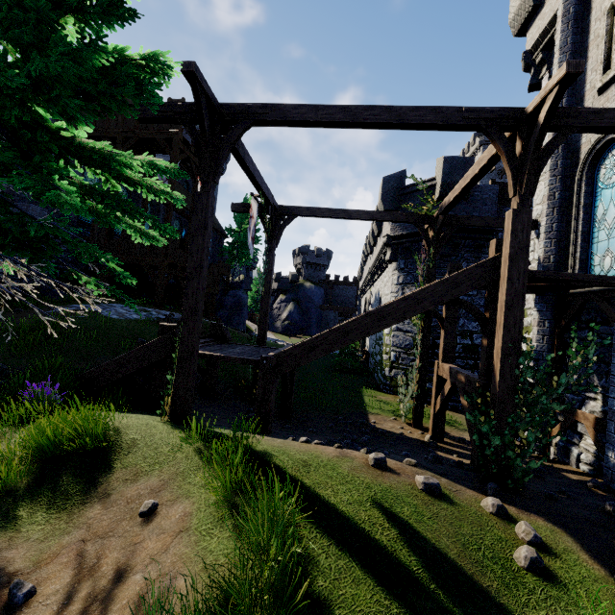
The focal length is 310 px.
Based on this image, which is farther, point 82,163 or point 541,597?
point 82,163

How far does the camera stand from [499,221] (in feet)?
36.3

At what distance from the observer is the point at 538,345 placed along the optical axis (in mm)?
9391

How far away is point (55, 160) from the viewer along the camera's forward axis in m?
4.25

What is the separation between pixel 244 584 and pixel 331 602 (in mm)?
837

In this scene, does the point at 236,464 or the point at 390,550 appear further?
the point at 236,464

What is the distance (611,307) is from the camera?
739 cm

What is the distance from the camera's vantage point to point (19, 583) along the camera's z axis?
117 inches

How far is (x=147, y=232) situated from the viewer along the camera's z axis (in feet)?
18.5

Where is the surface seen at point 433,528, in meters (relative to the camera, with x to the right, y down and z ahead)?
(1.52, 2.67, 3.70)

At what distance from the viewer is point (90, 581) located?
9.91ft

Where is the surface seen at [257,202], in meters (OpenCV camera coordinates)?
(-1.86, -3.89, 11.37)

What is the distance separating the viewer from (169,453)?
15.6 ft

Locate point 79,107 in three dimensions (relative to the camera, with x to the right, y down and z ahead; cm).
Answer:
(-249, -218, 335)

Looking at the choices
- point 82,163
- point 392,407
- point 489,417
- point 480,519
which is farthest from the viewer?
point 392,407

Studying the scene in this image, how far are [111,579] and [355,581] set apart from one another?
7.74ft

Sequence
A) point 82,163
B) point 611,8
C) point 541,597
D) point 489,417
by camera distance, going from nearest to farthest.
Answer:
1. point 541,597
2. point 82,163
3. point 489,417
4. point 611,8

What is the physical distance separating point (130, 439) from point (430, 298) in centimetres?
641

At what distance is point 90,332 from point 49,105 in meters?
9.38

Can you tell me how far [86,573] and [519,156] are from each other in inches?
340

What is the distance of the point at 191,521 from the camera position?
3.57 m

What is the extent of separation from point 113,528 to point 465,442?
9.88 metres

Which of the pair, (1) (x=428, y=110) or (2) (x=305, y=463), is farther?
(1) (x=428, y=110)
